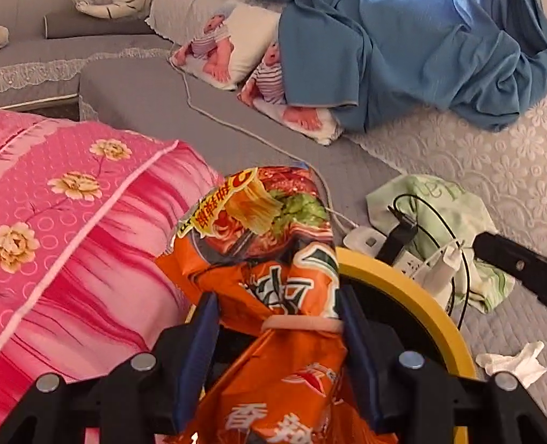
[request] What distance separates the spot at pixel (491, 442) from the camera? Tell me briefly.
[reply] Its depth is about 49 millimetres.
[request] Now determine: the yellow-rimmed black bin seen at (431, 309) or the spot at pixel (486, 185), which is farther from the camera? Tell me briefly.
[reply] I'd go with the spot at pixel (486, 185).
[request] I need the actual distance from the spot at pixel (64, 61) to the crumpled orange foil noodle wrapper seen at (276, 325), not the on-screen one. Tell me briefly.
[reply] 1448 millimetres
[request] Is the crumpled orange foil noodle wrapper seen at (276, 325) at less than 40 millimetres from the camera?
[reply] no
